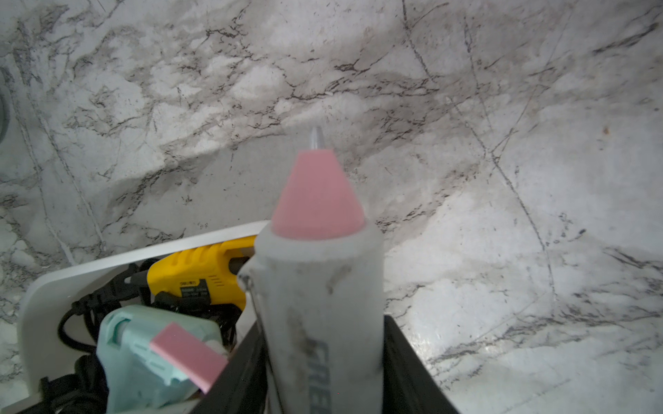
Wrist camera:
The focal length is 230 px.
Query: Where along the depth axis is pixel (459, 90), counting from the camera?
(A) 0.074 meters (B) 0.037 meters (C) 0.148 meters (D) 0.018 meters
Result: C
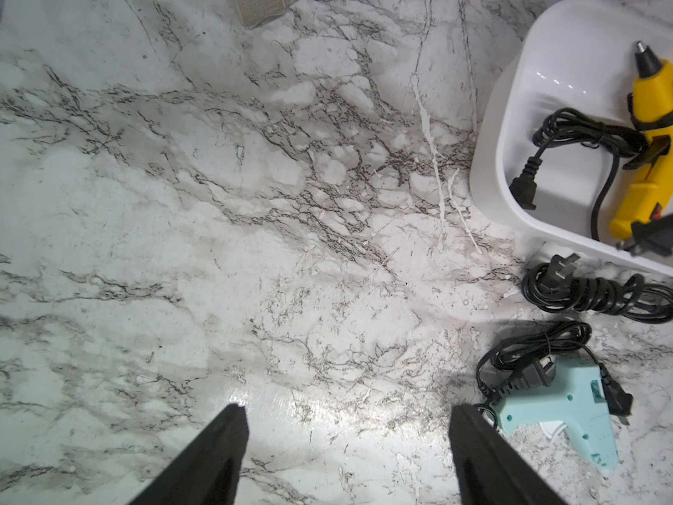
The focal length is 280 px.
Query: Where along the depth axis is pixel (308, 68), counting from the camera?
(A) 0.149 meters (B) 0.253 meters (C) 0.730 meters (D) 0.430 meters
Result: B
